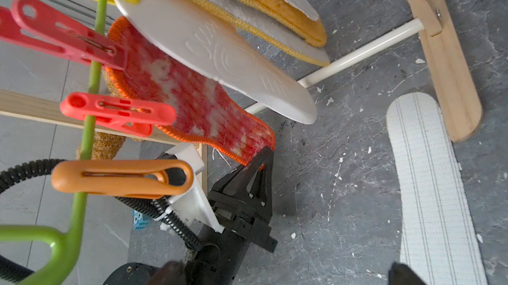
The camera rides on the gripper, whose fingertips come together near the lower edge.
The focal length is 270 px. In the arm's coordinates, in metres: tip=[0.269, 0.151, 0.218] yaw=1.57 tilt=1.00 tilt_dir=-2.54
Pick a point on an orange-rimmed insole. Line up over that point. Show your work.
Orange-rimmed insole: at (192, 99)
Spot straight below the gripper: (442, 237)
Error right in the picture ≈ -0.142 m
Error up in the picture ≈ 0.106 m
Picture right, in the arm's axes = (cos(yaw), sin(yaw)) = (cos(1.57), sin(1.57)) = (0.001, 1.000)
Picture up, in the arm's axes = (-sin(yaw), cos(yaw)) = (-1.000, 0.001)
Move = error right * picture right + error up * picture up = -0.142 * (0.001, 1.000) + 0.106 * (-1.000, 0.001) = (-0.106, -0.142) m
Goal = tip + move = (0.269, 0.151) + (-0.106, -0.142) = (0.163, 0.009) m
Distance to move = sqrt((-0.106)^2 + (-0.142)^2) = 0.177 m
Already lined up (within 0.02 m)? 0.177 >= 0.02, so no
